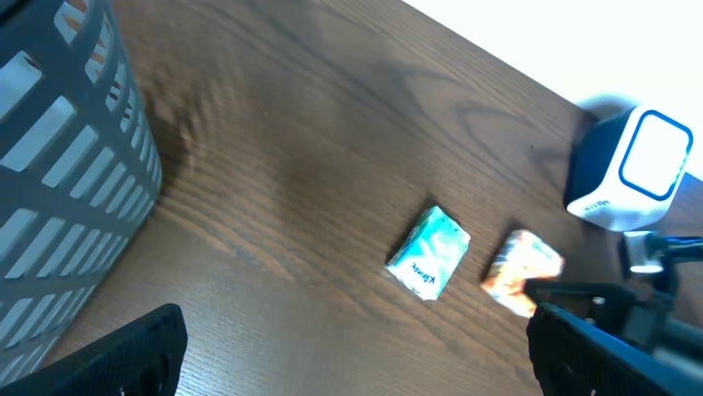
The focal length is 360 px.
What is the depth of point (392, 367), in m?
0.33
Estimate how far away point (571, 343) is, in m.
0.07
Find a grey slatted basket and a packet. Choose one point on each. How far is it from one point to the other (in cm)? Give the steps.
Grey slatted basket: at (79, 155), depth: about 18.3 cm
Packet: at (423, 264), depth: about 32.8 cm
Offset in the image plane: about 22.2 cm
Depth offset = 32.8 - 18.3 = 14.5 cm
Straight-line distance = sqrt(offset in the image plane^2 + depth offset^2) = sqrt(22.2^2 + 14.5^2) = 26.5 cm
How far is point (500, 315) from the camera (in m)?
0.37
